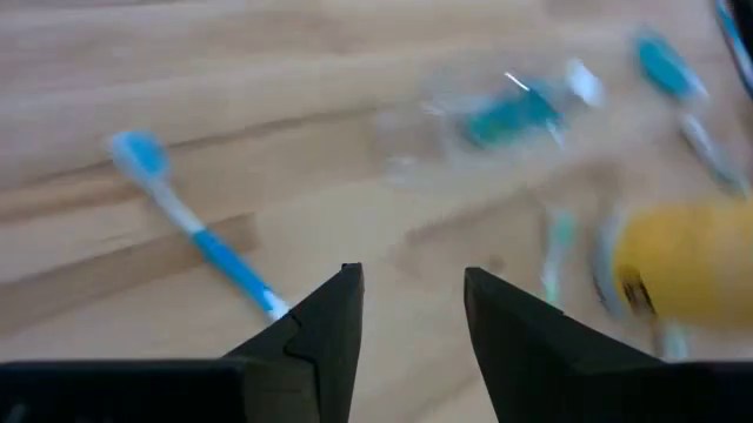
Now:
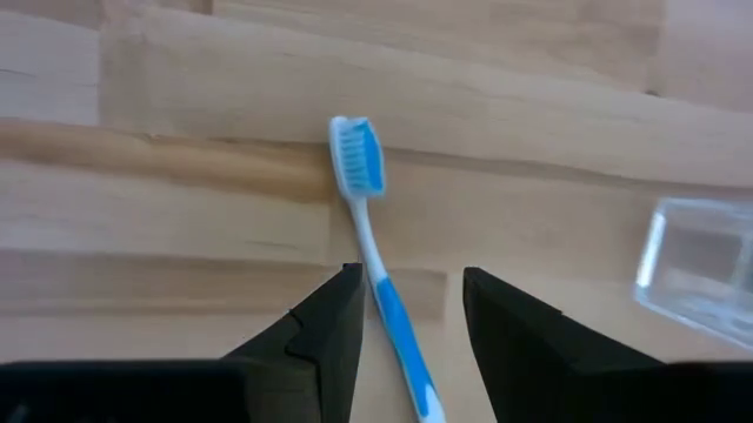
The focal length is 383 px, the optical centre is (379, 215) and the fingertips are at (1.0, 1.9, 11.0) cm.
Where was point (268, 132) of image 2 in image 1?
[67, 163]
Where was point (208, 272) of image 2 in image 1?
[60, 274]
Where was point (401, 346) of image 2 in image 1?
[235, 272]
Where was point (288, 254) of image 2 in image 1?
[120, 241]
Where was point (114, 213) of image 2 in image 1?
out of view
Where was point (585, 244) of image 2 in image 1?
[340, 161]
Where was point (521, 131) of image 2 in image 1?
[260, 104]
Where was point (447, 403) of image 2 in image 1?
[286, 298]
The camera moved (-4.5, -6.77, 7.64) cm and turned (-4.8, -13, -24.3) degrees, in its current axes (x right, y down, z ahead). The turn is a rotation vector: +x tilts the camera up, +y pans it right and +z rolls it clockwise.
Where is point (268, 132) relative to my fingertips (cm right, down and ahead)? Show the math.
Same point in image 1: (67, 163)
Lens distortion: small
With the camera's turn undone = (67, 163) rotated by (4.8, 13, 24.3) degrees = (231, 45)
Disparity in y = 45 − 132 = -87 px
Pixels from centre = 45 − 215 = -170 px
Depth = (focal length × move down − pixels from centre × move ahead) ÷ disparity = (383 × (-6.77) − (-170) × 7.64) ÷ (-87) = (-2592.91 − (-1298.8)) ÷ (-87) = -1294.11 ÷ (-87) = 14.9 cm
Right of the camera = (x − centre x) × depth ÷ focal length = (268 − 379) × 14.9 ÷ 383 = -4.3 cm
Down from the camera = (y − centre y) × depth ÷ focal length = (132 − 215) × 14.9 ÷ 383 = -3.2 cm
Offset = (right, down, depth) − fingertips = (-4.3, -3.2, 14.9) − (1.0, 1.9, 11.0) = (-5.3, -5.1, 3.9) cm
Would the fingertips close on that exact spot? no
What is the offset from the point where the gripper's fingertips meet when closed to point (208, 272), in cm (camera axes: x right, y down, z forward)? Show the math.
Same point in image 1: (60, 274)
Lens distortion: small
With the camera's turn undone = (60, 274) rotated by (4.8, 13, 24.3) degrees = (192, 135)
Disparity in y = 135 − 272 = -137 px
Pixels from centre = 135 − 215 = -80 px
Depth = (focal length × move down − pixels from centre × move ahead) ÷ disparity = (383 × (-6.77) − (-80) × 7.64) ÷ (-137) = (-2592.91 − (-611.2)) ÷ (-137) = -1981.71 ÷ (-137) = 14.5 cm
Right of the camera = (x − centre x) × depth ÷ focal length = (208 − 379) × 14.5 ÷ 383 = -6.5 cm
Down from the camera = (y − centre y) × depth ÷ focal length = (272 − 215) × 14.5 ÷ 383 = 2.2 cm
Offset = (right, down, depth) − fingertips = (-6.5, 2.2, 14.5) − (1.0, 1.9, 11.0) = (-7.5, 0.3, 3.5) cm
Would the fingertips close on that exact spot? no
